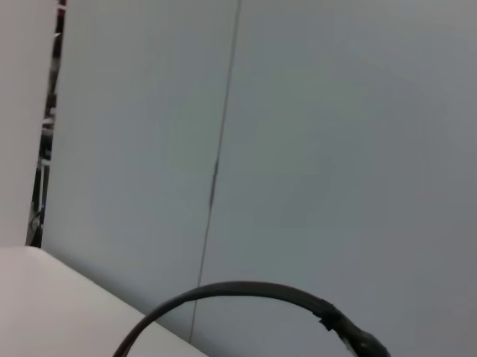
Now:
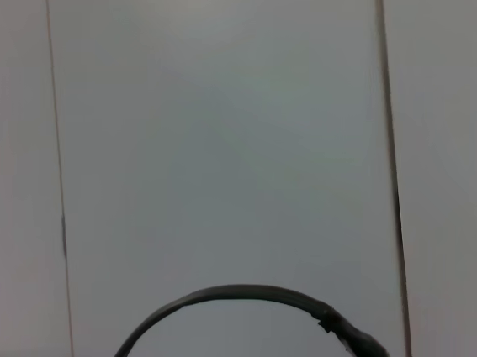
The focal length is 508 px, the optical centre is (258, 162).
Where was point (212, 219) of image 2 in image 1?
[379, 220]
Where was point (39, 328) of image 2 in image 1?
[170, 272]
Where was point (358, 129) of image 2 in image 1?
out of view
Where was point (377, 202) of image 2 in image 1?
out of view
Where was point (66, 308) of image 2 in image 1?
[200, 262]
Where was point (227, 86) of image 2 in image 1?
[441, 67]
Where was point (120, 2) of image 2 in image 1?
out of view
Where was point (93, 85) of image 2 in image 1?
[278, 36]
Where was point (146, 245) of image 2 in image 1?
[295, 225]
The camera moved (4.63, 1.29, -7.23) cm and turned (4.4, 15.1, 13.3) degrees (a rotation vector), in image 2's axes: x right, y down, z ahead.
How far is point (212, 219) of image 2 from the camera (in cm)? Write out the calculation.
In image 1: (379, 220)
Lens distortion: small
Without the rotation = (379, 220) rotated by (-4.4, -15.1, -13.3) degrees = (259, 244)
Disparity in x = 259 - 212 = 47 px
Pixels from centre = 259 - 258 = 1 px
Depth = (focal length * move right - pixels from centre * move ahead) / disparity = (508 * 4.63 - 1 * (-7.23)) / 47 = (2352.04 - (-7.23)) / 47 = 2359.27 / 47 = 50.2 cm
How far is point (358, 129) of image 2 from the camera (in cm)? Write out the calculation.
In image 1: out of view, so can't triangulate
Depth by eye: about 43.5 cm
